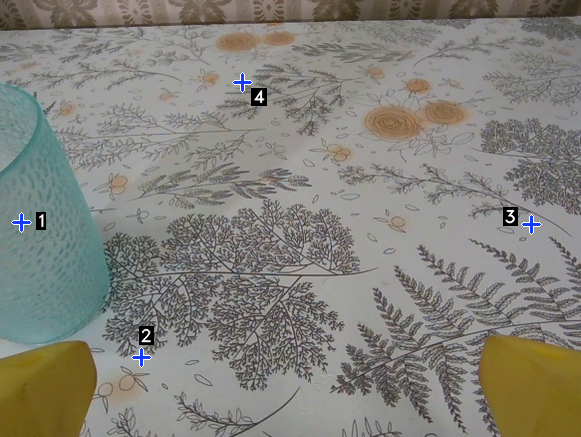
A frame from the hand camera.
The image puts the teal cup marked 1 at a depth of 12.2 cm.
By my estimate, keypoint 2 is 17.6 cm from the camera.
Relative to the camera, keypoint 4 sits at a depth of 32.1 cm.
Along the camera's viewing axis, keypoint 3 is 22.1 cm out.
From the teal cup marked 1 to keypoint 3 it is 24.4 cm.
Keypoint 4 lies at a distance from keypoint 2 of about 23.1 cm.
